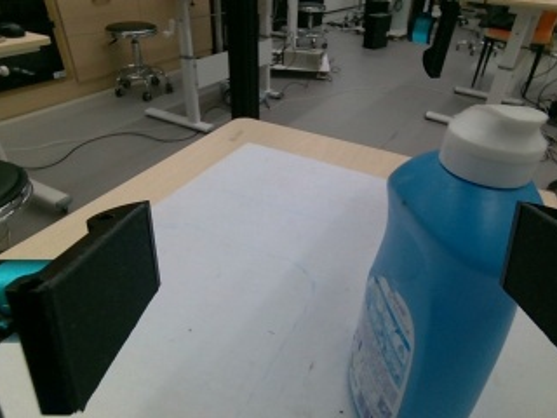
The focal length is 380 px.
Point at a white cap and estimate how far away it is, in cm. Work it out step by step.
Location: (495, 143)
Opposite edges: (492, 105), (492, 185)
Apparent size = 185 − 105 = 80 px
True size ≈ 2.7 cm
Distance = focal length × true size / apparent size = 380 × 2.7 / 80 = 12.8 cm
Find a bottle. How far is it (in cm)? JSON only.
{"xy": [437, 307], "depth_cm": 14.4}
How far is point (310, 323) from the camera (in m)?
0.290
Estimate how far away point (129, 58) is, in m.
2.641
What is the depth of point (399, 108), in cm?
266.0
